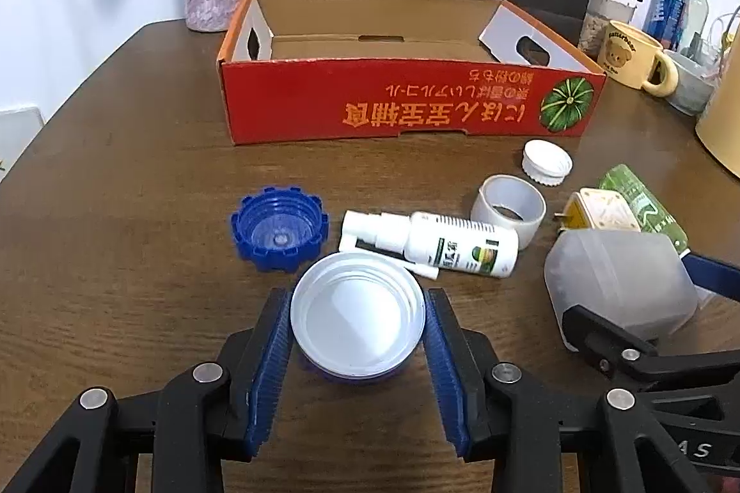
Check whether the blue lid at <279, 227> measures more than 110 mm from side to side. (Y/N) N.
